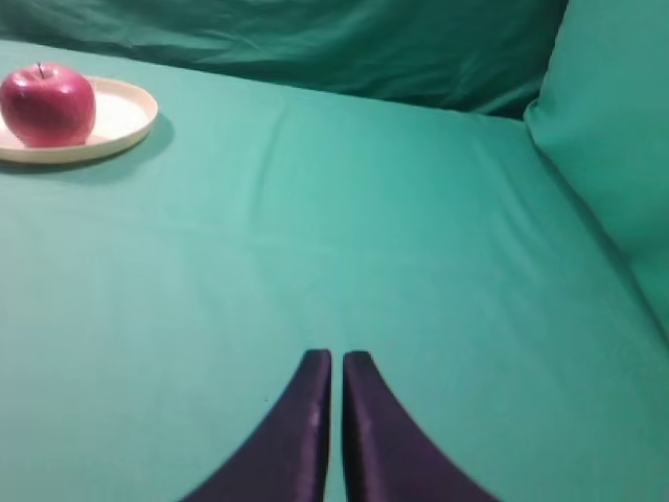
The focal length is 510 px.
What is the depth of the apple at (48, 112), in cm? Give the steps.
Physical size ≈ 7.8 cm
Edges: (48, 63), (48, 146)
Size in the image = 146 - 63 = 83 px
Depth = focal length * physical size / size in the image = 510 * 7.8 / 83 = 47.9 cm
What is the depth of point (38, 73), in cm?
46.1
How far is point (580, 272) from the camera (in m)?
0.432
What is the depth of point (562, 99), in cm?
59.0
